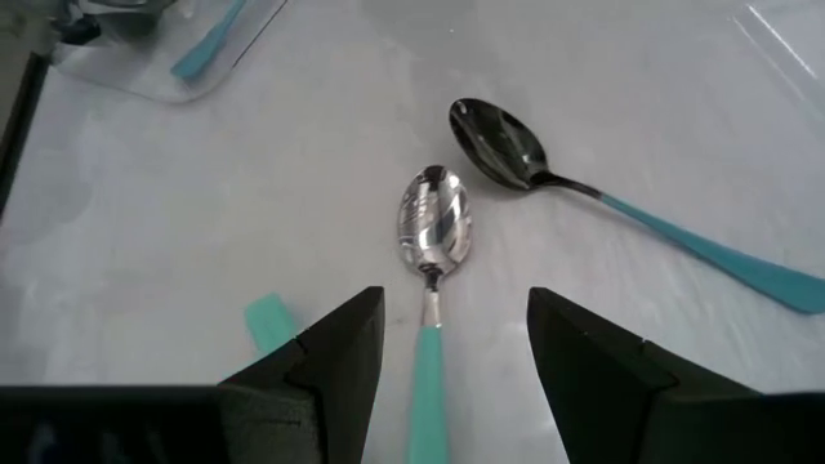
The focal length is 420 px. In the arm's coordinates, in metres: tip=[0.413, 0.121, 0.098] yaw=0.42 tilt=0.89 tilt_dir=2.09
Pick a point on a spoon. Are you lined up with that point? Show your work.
Spoon: at (499, 143)
Spot straight below the gripper: (464, 379)
Gap right in the picture ≈ 0.025 m
Gap up in the picture ≈ 0.110 m
Picture right, in the arm's axes = (cos(yaw), sin(yaw)) = (cos(0.42), sin(0.42)) = (0.913, 0.408)
Picture up, in the arm's axes = (-sin(yaw), cos(yaw)) = (-0.408, 0.913)
Move = gap right × picture right + gap up × picture up = 0.025 × (0.913, 0.408) + 0.110 × (-0.408, 0.913) = (-0.022, 0.111) m
Goal = tip + move = (0.413, 0.121) + (-0.022, 0.111) = (0.391, 0.232) m
Length of the move = √((-0.022)² + 0.111²) = 0.113 m
Lined up (within 0.02 m)? 0.113 ≥ 0.02, so no
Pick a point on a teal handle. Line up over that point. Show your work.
Teal handle: at (780, 282)
Spot straight below the gripper: (464, 379)
Gap right in the picture ≈ 0.156 m
Gap up in the picture ≈ 0.042 m
Picture right, in the arm's axes = (cos(yaw), sin(yaw)) = (cos(0.42), sin(0.42)) = (0.913, 0.408)
Picture up, in the arm's axes = (-sin(yaw), cos(yaw)) = (-0.408, 0.913)
Move = gap right × picture right + gap up × picture up = 0.156 × (0.913, 0.408) + 0.042 × (-0.408, 0.913) = (0.125, 0.102) m
Goal = tip + move = (0.413, 0.121) + (0.125, 0.102) = (0.538, 0.223) m
Length of the move = √(0.125² + 0.102²) = 0.161 m
Already lined up (within 0.02 m)? 0.161 ≥ 0.02, so no
